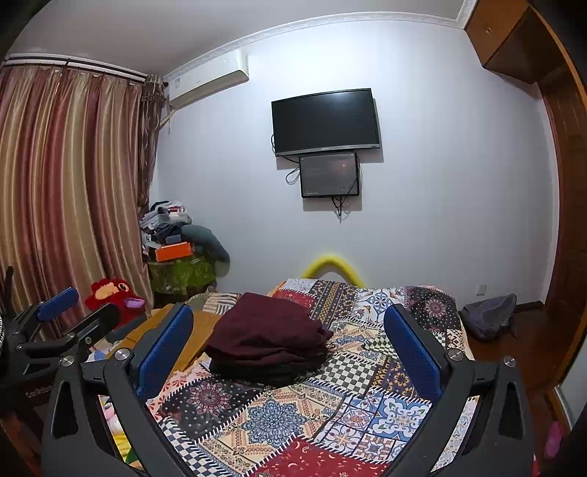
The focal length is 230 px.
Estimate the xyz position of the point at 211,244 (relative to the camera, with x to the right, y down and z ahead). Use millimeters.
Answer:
(-601, 8, 1763)

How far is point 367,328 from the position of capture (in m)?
0.681

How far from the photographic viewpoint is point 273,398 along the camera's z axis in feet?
1.403

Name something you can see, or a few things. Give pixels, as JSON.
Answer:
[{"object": "grey bag", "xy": [488, 316]}]

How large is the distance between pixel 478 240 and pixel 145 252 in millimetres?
2569

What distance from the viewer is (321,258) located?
1644 millimetres

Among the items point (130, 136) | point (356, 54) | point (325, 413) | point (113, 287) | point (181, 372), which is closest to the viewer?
point (325, 413)

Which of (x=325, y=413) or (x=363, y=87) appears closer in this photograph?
(x=325, y=413)

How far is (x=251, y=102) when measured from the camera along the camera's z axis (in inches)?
61.49

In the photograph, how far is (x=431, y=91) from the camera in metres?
1.100

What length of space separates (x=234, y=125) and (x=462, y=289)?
7.369ft

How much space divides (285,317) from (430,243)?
1.316 meters

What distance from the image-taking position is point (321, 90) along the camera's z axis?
1372 millimetres

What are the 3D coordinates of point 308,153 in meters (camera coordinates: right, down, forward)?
(0.156, -0.624, 1.480)

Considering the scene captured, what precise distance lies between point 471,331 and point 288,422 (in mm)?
1538

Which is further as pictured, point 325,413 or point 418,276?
point 418,276

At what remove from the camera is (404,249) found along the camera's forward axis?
1.444 meters

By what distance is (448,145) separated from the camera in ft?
3.831
